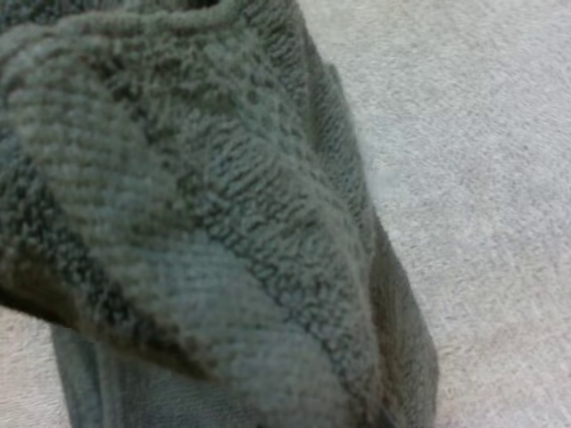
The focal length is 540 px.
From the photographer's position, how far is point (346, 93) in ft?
0.747

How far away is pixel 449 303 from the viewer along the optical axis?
24.9 centimetres

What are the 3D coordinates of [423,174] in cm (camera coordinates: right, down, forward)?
(5.5, -2.1, 23.7)

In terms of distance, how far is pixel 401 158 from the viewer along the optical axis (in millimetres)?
234

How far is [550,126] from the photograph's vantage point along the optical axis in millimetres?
243

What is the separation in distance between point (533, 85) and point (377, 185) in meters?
0.081

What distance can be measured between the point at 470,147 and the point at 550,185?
43mm

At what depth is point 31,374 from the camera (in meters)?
0.227

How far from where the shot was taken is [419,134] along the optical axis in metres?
0.234

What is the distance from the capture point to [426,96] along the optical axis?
0.232m

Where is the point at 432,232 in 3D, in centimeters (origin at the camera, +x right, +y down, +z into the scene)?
(6.0, 0.4, 24.2)

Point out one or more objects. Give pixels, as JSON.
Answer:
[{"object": "towel", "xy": [223, 223]}]

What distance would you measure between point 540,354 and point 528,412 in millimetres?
29

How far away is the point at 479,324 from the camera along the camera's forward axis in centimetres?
25.4
